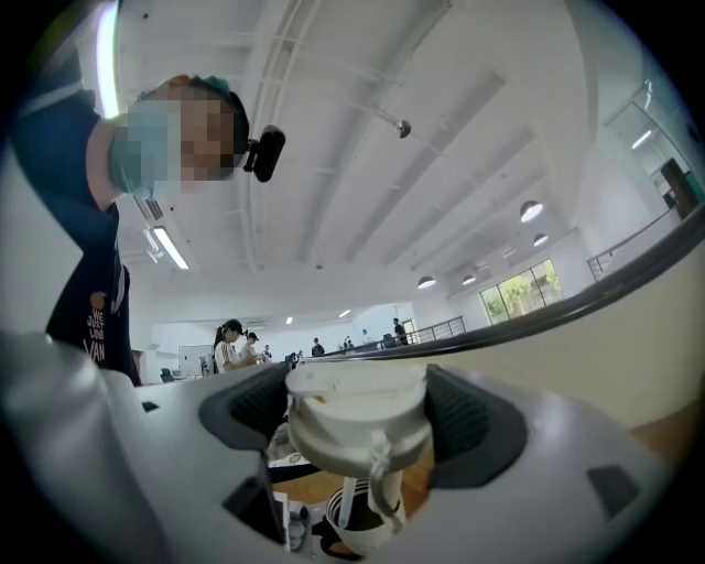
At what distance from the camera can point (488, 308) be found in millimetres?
5586

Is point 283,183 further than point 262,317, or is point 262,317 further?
point 262,317

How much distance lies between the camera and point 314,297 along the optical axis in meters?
4.148

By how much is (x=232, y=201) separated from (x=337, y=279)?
3085 millimetres

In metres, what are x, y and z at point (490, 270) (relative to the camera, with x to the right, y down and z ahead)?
(4.822, -0.459, 4.964)

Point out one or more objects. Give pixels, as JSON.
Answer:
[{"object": "lid", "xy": [356, 421]}]

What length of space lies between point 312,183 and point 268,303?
2796 mm

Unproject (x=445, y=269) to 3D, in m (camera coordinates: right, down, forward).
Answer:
(3.511, -0.544, 6.002)

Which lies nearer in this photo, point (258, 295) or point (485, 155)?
point (485, 155)

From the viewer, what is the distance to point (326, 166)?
2296 millimetres

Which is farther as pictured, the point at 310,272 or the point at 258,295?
the point at 310,272

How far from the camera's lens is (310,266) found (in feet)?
14.468

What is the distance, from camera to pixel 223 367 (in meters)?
1.172

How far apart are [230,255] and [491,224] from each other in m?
7.050

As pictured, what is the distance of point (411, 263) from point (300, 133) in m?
4.912

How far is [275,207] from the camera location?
2709mm

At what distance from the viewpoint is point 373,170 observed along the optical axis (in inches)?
101.75

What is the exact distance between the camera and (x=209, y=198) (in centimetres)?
195.6
